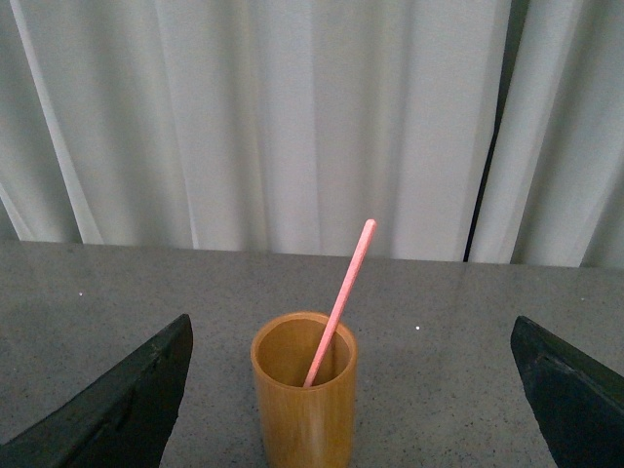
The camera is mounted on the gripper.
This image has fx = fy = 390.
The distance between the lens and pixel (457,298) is 54.8 centimetres.
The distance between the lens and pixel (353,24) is 47.7 centimetres.
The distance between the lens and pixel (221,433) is 37.1 centimetres.
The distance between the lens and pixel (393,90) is 52.2 centimetres.
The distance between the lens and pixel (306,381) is 32.3 centimetres.
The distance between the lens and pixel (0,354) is 46.6 centimetres.
